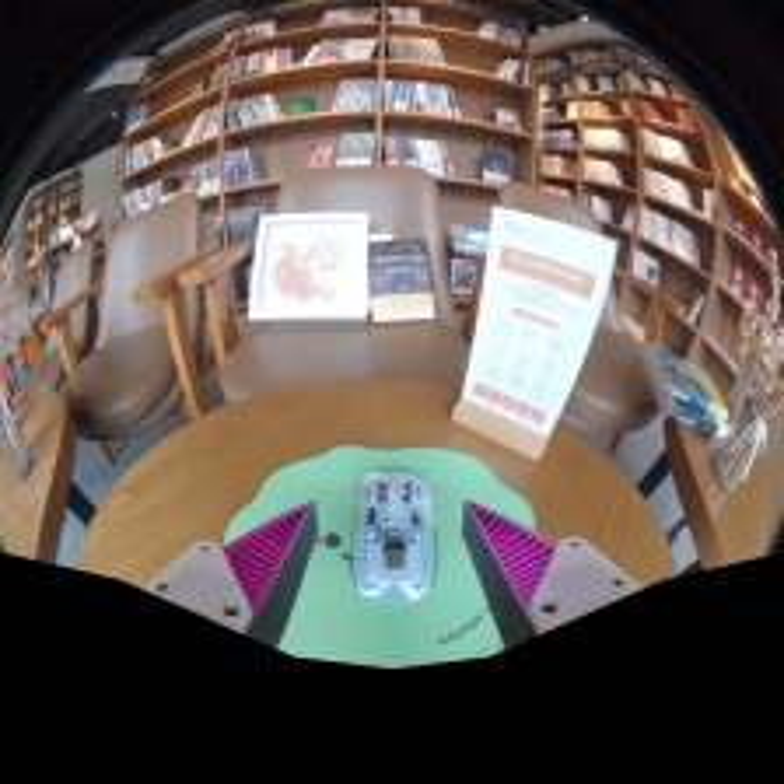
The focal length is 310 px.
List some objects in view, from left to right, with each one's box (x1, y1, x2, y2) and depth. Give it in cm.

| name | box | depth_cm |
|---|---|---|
| brown leather chair | [178, 168, 469, 402] | 72.4 |
| green mat | [224, 444, 536, 665] | 16.0 |
| white framed picture | [248, 214, 368, 322] | 70.0 |
| dark book | [368, 238, 434, 322] | 72.2 |
| white menu sign | [452, 206, 616, 458] | 20.7 |
| dark book | [483, 150, 511, 182] | 136.1 |
| brown leather chair | [497, 182, 682, 434] | 54.3 |

